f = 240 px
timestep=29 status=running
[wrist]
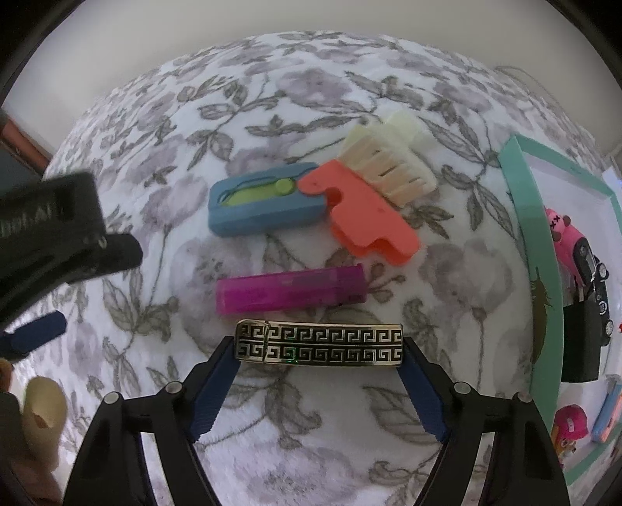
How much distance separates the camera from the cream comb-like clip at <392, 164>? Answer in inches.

4.3 inches

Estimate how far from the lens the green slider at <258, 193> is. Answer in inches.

5.0 inches

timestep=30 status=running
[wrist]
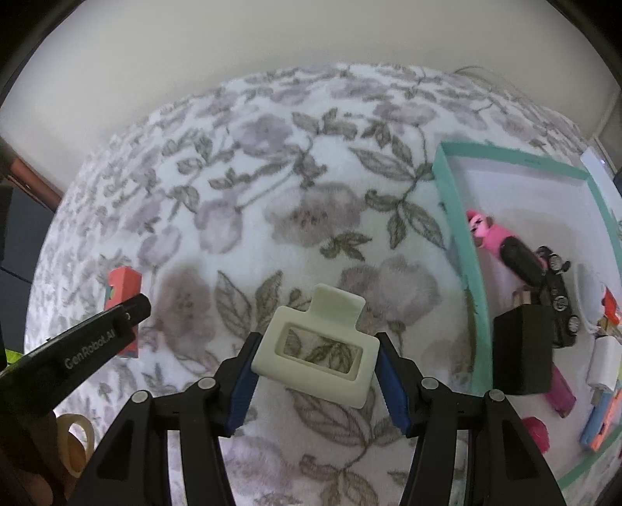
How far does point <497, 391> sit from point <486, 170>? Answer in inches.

7.5 inches

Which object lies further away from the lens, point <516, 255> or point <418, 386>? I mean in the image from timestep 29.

Point <516, 255>

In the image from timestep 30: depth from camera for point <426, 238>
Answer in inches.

6.1 inches

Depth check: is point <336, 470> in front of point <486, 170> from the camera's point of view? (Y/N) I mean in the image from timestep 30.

Y

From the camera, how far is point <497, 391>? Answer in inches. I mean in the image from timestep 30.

2.4 inches

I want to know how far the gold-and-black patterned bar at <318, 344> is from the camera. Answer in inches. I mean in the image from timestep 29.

4.2 inches

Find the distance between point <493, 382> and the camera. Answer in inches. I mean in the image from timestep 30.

4.1 inches

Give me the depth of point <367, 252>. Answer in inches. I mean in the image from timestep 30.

6.3 inches

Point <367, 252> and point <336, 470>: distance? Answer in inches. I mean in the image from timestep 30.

5.9 inches

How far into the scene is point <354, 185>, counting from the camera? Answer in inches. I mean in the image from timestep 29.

4.7 inches

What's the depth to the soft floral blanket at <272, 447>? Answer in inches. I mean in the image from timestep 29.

4.3 inches

